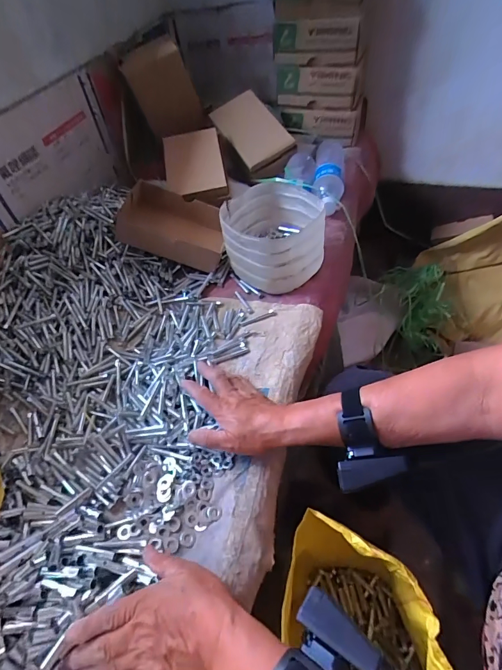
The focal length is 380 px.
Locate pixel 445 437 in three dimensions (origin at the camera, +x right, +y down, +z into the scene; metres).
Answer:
(0.195, 0.103, 0.381)

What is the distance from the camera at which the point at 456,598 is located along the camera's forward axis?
0.735 m

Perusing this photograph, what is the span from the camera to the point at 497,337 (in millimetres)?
1034

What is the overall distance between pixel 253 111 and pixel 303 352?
2.330ft

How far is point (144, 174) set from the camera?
3.151 feet

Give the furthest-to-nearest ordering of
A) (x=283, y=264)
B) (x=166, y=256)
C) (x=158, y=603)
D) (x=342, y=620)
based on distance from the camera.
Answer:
(x=166, y=256), (x=283, y=264), (x=158, y=603), (x=342, y=620)

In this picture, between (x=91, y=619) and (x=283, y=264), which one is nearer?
(x=91, y=619)

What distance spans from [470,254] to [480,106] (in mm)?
370

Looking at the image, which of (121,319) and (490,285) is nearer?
(121,319)

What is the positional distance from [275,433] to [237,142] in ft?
3.058

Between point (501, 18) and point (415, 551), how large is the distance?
1.166 m

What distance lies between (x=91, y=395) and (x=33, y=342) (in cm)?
15.0

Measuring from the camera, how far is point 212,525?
425 millimetres

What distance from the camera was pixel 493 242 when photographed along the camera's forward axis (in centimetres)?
102.2

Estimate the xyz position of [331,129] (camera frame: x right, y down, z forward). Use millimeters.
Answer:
(201, -514, 947)

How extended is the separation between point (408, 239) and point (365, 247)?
146 millimetres

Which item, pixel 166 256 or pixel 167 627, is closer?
pixel 167 627

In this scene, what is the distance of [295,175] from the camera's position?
801 mm

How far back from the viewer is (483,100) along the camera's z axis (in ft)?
3.100

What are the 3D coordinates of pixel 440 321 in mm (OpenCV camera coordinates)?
(519, -38, 1037)

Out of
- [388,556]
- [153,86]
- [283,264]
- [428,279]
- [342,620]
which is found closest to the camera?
[342,620]

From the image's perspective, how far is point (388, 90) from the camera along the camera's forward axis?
0.898 meters

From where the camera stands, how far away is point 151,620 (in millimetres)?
342
